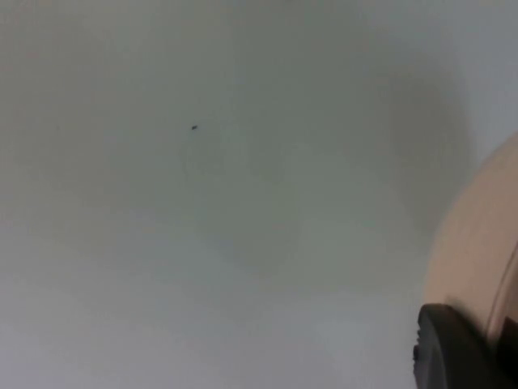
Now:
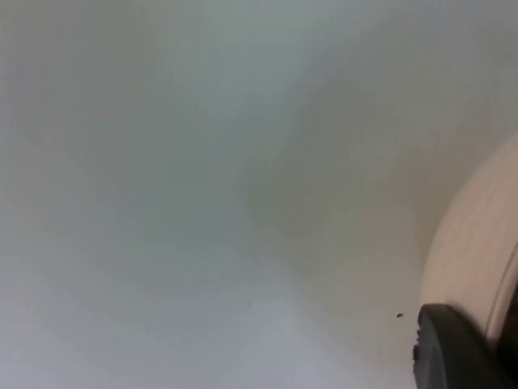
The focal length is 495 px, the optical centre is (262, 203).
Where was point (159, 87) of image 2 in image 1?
out of view
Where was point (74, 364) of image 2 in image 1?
out of view
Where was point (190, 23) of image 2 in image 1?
out of view
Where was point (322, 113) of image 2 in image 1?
out of view
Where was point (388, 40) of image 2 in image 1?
out of view
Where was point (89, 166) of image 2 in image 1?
out of view
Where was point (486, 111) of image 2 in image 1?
out of view
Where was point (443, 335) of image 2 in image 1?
on the gripper
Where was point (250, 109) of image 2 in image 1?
out of view
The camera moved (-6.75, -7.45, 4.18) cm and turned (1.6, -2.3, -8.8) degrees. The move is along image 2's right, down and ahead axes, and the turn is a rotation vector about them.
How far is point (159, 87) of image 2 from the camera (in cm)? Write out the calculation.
In image 1: out of view, so can't triangulate
Depth ≈ 16.9 cm
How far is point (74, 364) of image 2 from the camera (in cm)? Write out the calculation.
In image 1: out of view, so can't triangulate
Depth ≈ 17.0 cm
